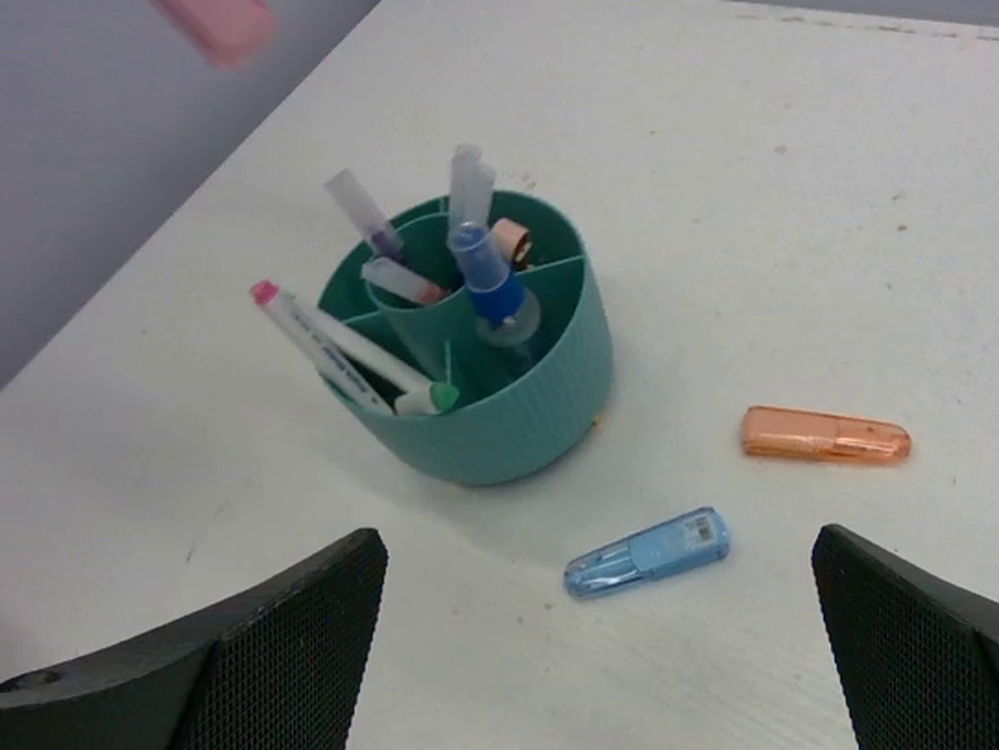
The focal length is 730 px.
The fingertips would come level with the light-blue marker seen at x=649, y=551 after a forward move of eleven centimetres.
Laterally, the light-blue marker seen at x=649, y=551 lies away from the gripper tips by two centimetres to the right.
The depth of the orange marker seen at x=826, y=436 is thirty-seven centimetres.
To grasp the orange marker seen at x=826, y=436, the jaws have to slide right.
